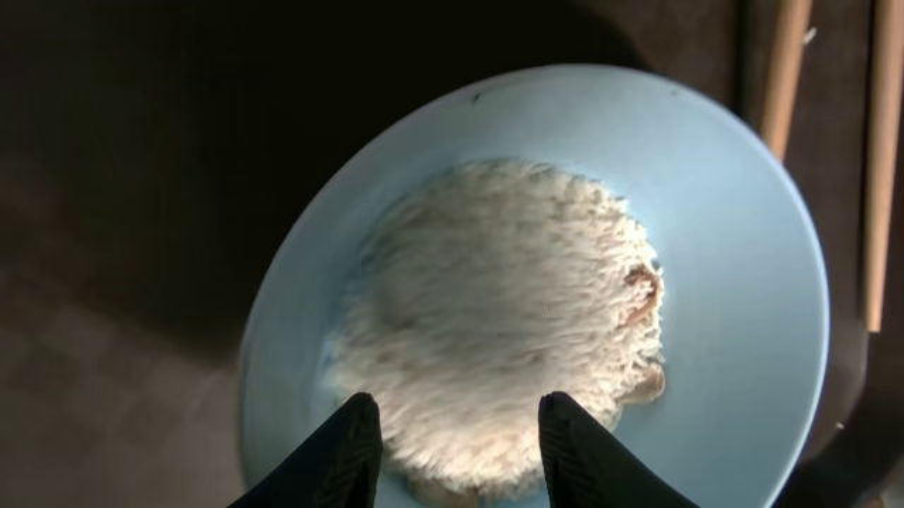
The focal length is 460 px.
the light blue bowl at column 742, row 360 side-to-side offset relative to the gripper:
right: 7.9 cm
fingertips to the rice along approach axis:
3.5 cm
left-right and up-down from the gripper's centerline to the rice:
right: 1.4 cm, up: 0.7 cm
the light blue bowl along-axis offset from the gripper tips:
2.9 cm
